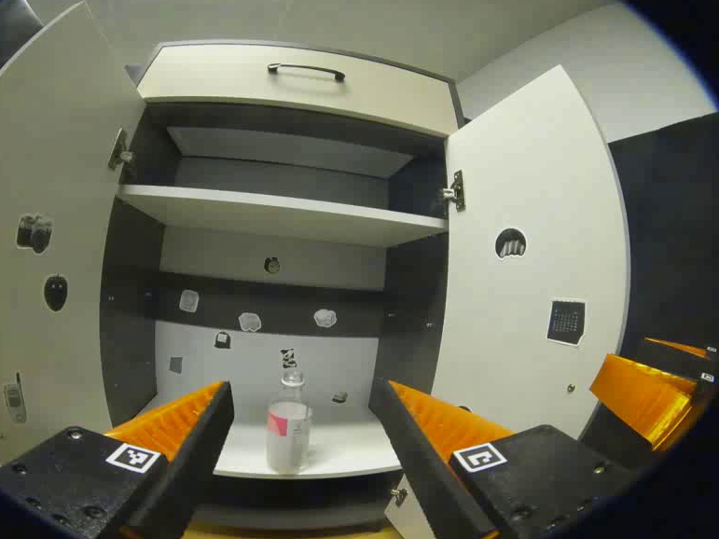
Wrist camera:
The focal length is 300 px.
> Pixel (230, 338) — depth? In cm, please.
Relative to the camera, pixel (230, 338) sits at a depth of 56.3 centimeters.
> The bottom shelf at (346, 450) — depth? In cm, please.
Relative to the camera, the bottom shelf at (346, 450) sits at a depth of 43.6 centimeters.
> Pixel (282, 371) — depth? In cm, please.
Relative to the camera, pixel (282, 371) sits at a depth of 58.8 centimeters.
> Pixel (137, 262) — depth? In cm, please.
Relative to the camera, pixel (137, 262) sits at a depth of 40.5 centimeters.
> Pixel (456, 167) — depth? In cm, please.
Relative to the camera, pixel (456, 167) sits at a depth of 40.5 centimeters.
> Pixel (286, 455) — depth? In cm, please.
Relative to the camera, pixel (286, 455) sits at a depth of 34.2 centimeters.
